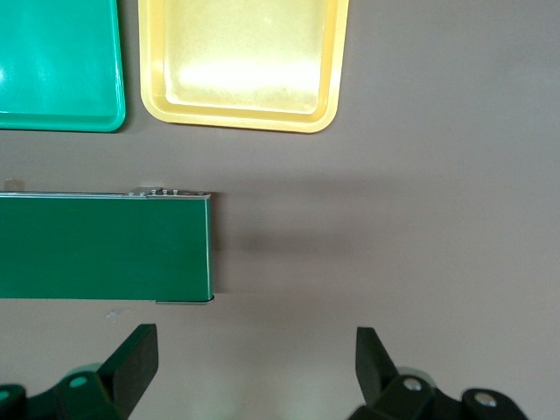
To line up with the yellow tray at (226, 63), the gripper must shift left.
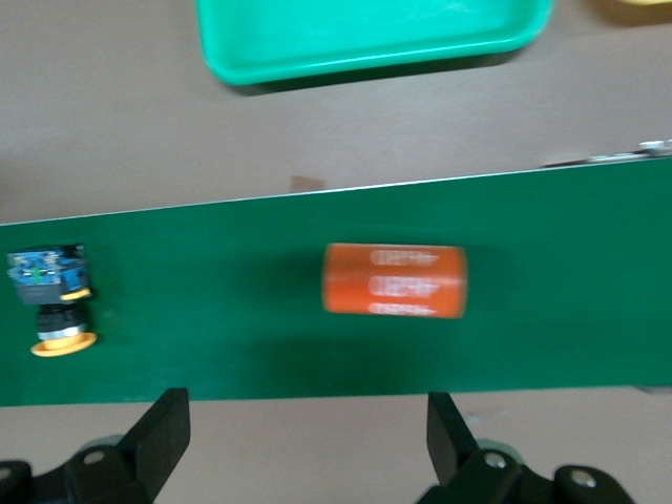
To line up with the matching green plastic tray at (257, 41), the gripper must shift left.
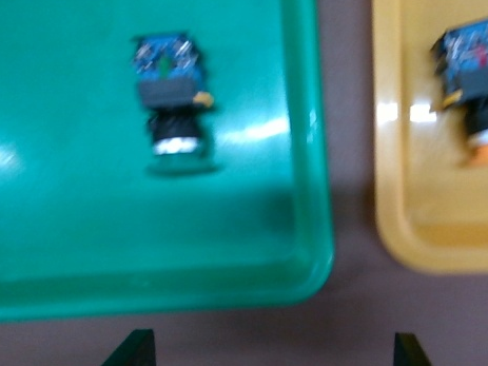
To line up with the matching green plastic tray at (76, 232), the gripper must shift left.
